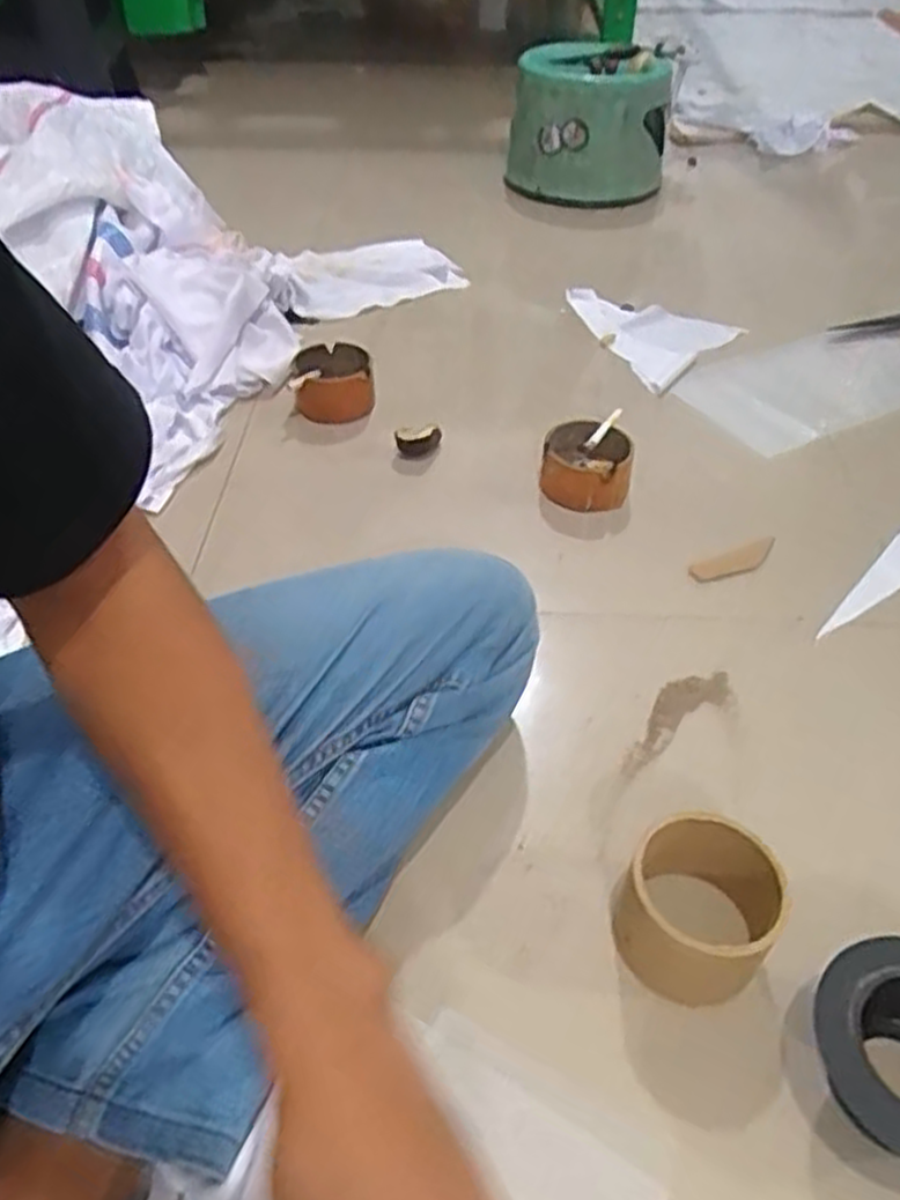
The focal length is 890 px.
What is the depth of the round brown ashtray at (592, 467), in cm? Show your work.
Opposite edges: (586, 420), (586, 513)
Real span ≈ 8.7 cm
Apparent span = 513 - 420 = 93 px
Depth = focal length * real span / apparent span = 890 * 8.7 / 93 = 83.3 cm
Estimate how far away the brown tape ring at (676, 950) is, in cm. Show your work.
Opposite edges: (699, 814), (699, 1006)
Real span ≈ 10.8 cm
Apparent span = 1006 - 814 = 192 px
Depth = focal length * real span / apparent span = 890 * 10.8 / 192 = 50.1 cm
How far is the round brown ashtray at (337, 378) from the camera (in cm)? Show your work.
Opposite edges: (289, 383), (374, 383)
Real span ≈ 8.9 cm
Apparent span = 374 - 289 = 85 px
Depth = focal length * real span / apparent span = 890 * 8.9 / 85 = 93.2 cm
